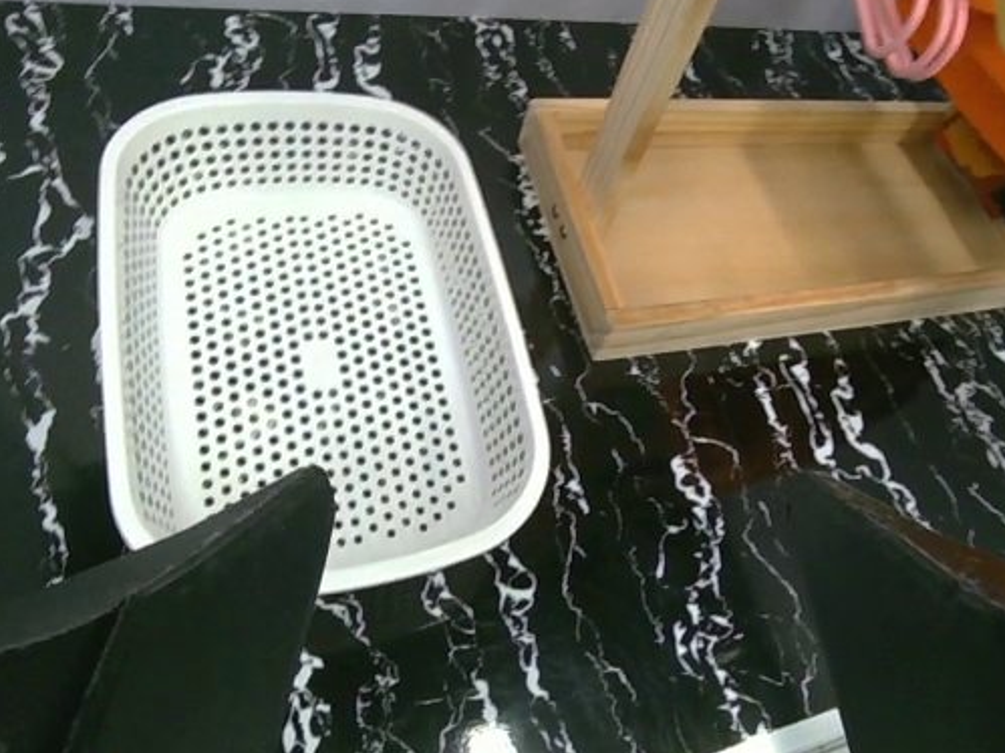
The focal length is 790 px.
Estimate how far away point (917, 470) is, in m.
0.667
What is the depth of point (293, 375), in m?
0.550
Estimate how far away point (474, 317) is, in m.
0.561
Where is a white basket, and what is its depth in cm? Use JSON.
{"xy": [305, 298], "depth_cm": 57.8}
